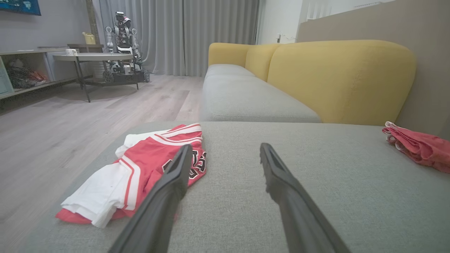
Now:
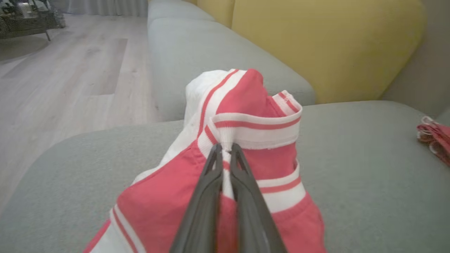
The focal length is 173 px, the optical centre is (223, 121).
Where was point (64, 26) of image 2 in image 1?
[148, 81]
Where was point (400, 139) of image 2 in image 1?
[367, 141]
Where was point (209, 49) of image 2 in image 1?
[240, 90]
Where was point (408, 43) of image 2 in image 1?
[400, 79]
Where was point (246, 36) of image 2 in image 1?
[276, 86]
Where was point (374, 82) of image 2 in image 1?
[376, 113]
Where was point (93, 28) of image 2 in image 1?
[167, 83]
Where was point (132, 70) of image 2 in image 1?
[188, 110]
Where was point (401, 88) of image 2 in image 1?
[409, 120]
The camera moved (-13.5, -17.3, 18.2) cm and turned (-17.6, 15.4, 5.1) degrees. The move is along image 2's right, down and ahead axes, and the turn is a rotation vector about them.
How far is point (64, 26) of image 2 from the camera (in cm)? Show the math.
Same point in image 1: (148, 81)
Lens distortion: too large to triangulate
Depth ≈ 188.8 cm
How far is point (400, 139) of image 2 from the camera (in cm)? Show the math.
Same point in image 1: (367, 141)
Lens distortion: too large to triangulate
Depth ≈ 36.9 cm
